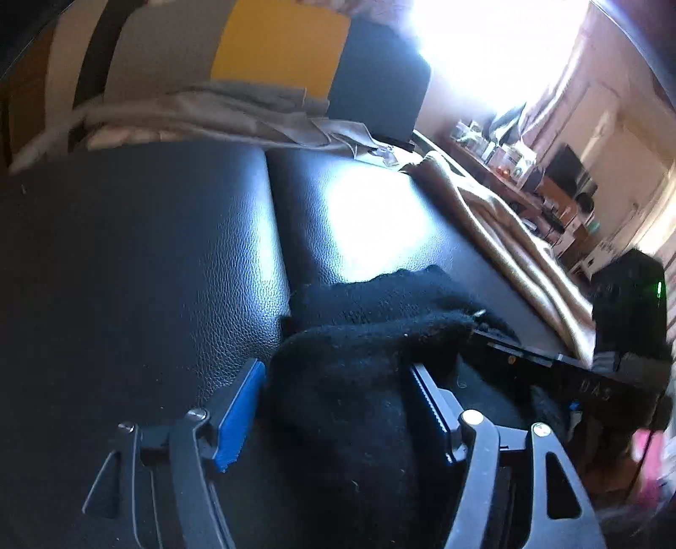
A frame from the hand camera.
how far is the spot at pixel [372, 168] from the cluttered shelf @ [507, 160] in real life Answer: Taking depth into account, the cluttered shelf @ [507, 160] and the spot at pixel [372, 168] are 1239 mm apart.
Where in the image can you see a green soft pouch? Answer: I can't see the green soft pouch here.
